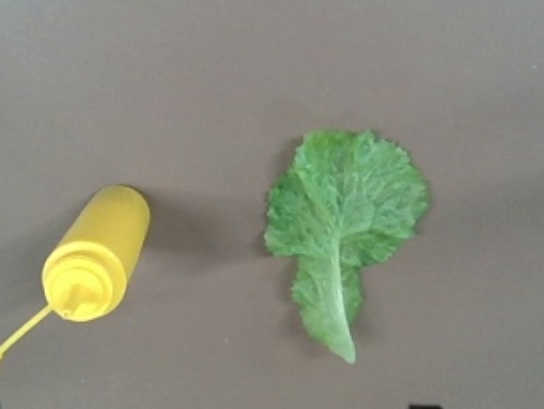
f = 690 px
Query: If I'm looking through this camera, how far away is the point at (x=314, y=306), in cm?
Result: Measured from the camera, the point at (x=314, y=306) is 52.5 centimetres away.
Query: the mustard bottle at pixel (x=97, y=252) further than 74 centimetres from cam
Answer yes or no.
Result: No
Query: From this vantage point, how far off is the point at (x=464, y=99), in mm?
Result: In this image, the depth of the point at (x=464, y=99) is roughly 514 millimetres.
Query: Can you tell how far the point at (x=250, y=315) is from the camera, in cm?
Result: Looking through the camera, the point at (x=250, y=315) is about 55.5 centimetres away.
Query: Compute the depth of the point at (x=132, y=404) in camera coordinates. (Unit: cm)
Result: The point at (x=132, y=404) sits 57.2 centimetres from the camera.
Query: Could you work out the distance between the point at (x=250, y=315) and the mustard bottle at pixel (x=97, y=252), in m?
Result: As the crow flies, the point at (x=250, y=315) to the mustard bottle at pixel (x=97, y=252) is 0.199 metres.
